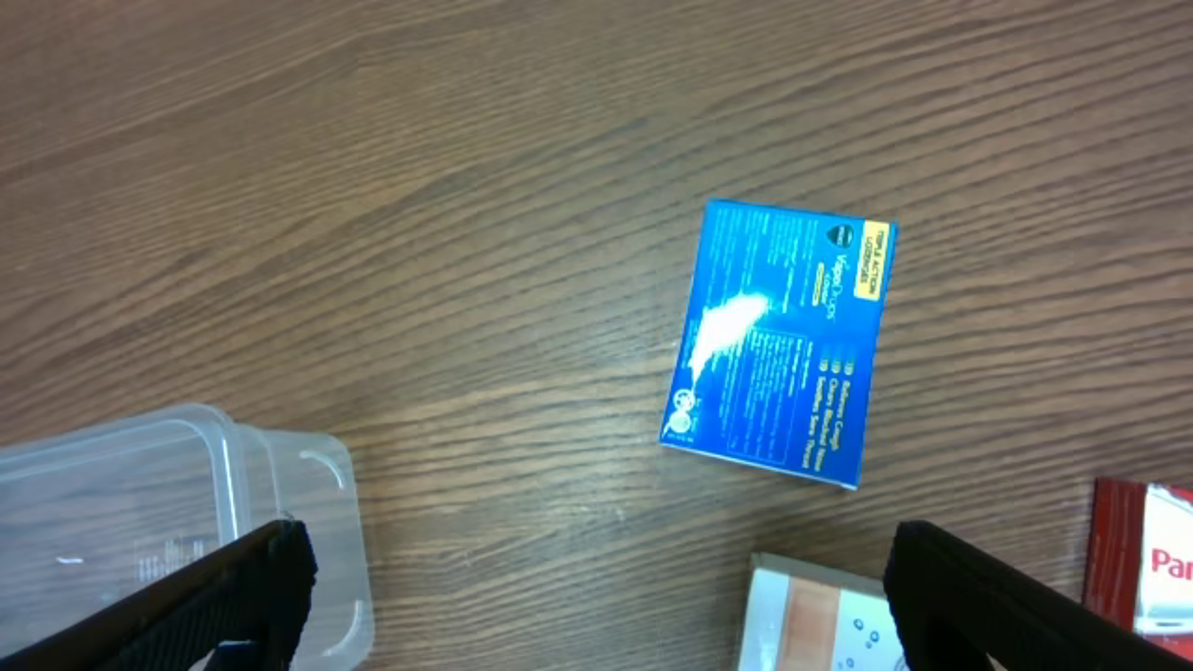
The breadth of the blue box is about 0.080 m.
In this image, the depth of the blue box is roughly 0.257 m.
